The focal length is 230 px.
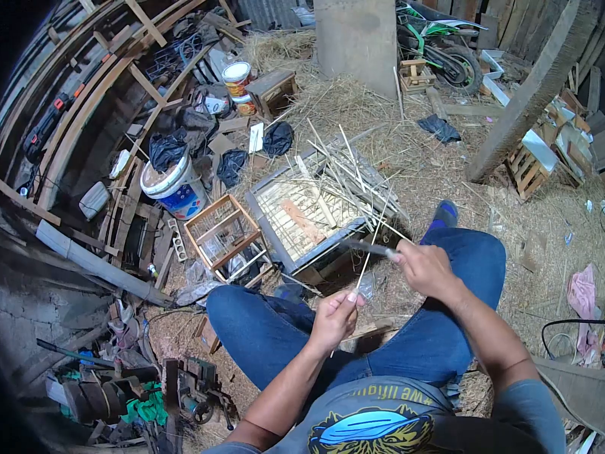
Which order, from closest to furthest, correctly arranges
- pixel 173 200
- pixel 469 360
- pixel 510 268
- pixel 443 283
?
pixel 443 283 → pixel 469 360 → pixel 510 268 → pixel 173 200

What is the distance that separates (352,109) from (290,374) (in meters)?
1.33

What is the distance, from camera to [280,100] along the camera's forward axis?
1438 millimetres

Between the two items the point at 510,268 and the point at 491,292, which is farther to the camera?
the point at 510,268

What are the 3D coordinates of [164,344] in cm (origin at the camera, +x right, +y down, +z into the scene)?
(-72.1, 57.2, 91.6)

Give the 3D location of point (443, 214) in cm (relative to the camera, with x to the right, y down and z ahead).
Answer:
(61.1, -5.9, 88.0)

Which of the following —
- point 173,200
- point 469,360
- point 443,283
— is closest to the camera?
point 443,283

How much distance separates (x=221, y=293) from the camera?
526 millimetres

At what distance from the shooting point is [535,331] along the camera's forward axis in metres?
0.56

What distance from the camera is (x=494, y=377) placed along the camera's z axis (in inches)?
9.21

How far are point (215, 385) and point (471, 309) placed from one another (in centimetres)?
108.7

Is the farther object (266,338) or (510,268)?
(510,268)

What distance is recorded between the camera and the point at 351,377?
43.2 cm

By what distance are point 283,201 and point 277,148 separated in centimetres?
62.3

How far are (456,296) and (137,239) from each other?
65.78 inches

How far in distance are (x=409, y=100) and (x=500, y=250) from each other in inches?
47.47

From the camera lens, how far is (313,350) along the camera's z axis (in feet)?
1.18

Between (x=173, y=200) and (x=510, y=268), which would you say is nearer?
(x=510, y=268)

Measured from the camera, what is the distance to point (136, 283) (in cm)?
88.4

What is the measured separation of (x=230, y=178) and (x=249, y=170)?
13.3 centimetres

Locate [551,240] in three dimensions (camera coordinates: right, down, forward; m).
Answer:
(1.270, 0.057, 0.674)

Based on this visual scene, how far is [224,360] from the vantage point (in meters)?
0.93

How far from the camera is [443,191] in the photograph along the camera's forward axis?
94.8 cm
